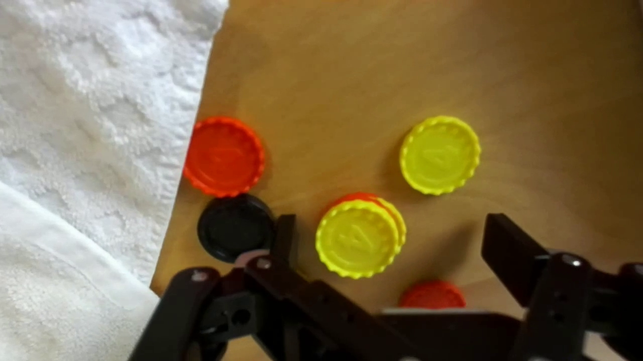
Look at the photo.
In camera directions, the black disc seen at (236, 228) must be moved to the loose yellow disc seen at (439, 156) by 8.2 cm to the right, 2.9 cm up and 0.6 cm back.
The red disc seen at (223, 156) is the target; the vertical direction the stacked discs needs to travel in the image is up.
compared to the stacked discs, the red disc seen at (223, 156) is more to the left in this shot.
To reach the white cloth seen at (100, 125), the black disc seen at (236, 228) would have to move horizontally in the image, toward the left.
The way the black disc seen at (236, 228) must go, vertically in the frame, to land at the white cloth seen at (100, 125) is up.
